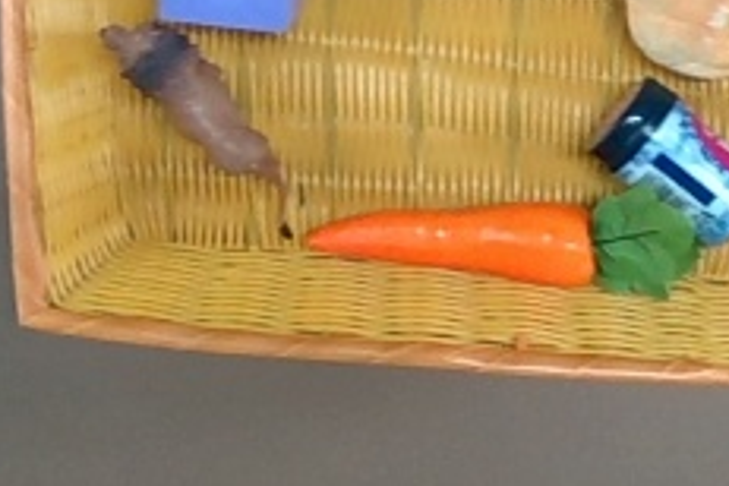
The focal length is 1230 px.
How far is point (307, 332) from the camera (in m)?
0.578
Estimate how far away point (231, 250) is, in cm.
62.1
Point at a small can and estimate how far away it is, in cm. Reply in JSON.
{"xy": [651, 140], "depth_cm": 57.1}
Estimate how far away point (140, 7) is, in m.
0.603
